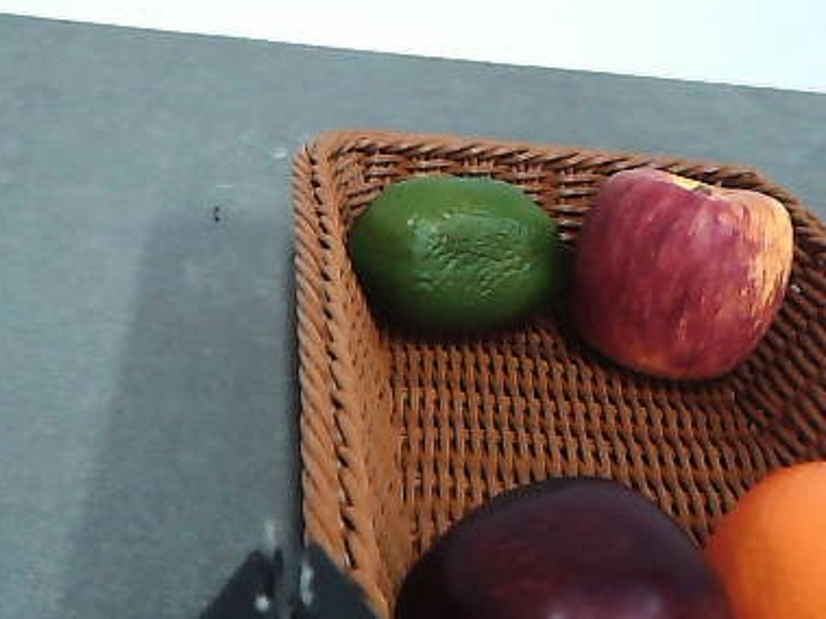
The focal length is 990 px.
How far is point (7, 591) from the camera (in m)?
0.268
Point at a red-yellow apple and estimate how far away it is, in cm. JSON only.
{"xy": [683, 264], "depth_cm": 32.5}
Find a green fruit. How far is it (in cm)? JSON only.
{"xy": [454, 253], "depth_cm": 34.3}
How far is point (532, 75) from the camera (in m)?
0.704
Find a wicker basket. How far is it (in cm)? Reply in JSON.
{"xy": [421, 428], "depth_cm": 32.7}
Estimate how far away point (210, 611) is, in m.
0.107
